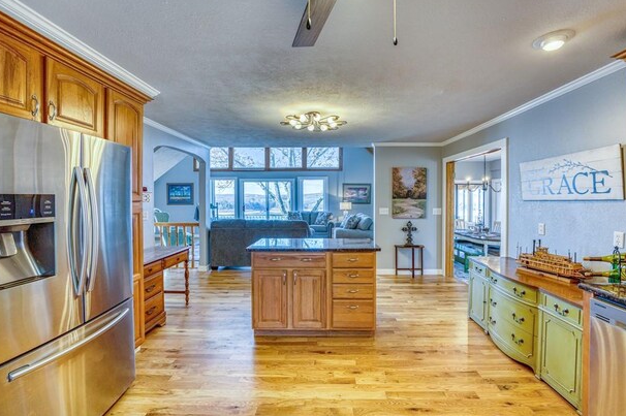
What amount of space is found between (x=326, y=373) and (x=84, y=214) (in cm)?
205

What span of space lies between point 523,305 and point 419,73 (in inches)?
80.9

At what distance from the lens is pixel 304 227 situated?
19.1 ft

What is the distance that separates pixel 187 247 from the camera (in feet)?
12.8

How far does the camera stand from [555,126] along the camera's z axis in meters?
2.82

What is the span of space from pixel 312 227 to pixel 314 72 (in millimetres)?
7212

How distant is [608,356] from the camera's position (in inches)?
64.3

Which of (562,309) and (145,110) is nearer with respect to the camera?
(562,309)

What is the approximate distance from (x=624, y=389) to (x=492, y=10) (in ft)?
6.99

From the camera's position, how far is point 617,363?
159cm

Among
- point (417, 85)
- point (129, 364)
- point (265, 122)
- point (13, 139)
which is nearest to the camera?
point (13, 139)

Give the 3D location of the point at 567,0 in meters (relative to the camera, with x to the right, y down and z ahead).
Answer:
(1.31, -1.07, 1.51)

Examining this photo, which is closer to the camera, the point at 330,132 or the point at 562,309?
the point at 562,309

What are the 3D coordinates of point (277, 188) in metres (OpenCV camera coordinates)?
(-1.28, -0.71, 10.89)

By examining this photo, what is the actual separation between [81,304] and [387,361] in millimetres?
2288

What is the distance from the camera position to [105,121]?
2.32 meters

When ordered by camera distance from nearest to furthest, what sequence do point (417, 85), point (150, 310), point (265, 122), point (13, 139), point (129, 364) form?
point (13, 139), point (129, 364), point (417, 85), point (150, 310), point (265, 122)

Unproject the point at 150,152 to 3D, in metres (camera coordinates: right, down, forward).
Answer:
(-2.18, -0.75, 4.05)

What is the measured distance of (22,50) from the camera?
1702 mm

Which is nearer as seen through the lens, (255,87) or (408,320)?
(255,87)

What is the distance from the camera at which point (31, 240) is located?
1.57 metres

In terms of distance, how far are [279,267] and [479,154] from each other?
3382mm

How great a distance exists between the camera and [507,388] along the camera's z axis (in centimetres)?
220
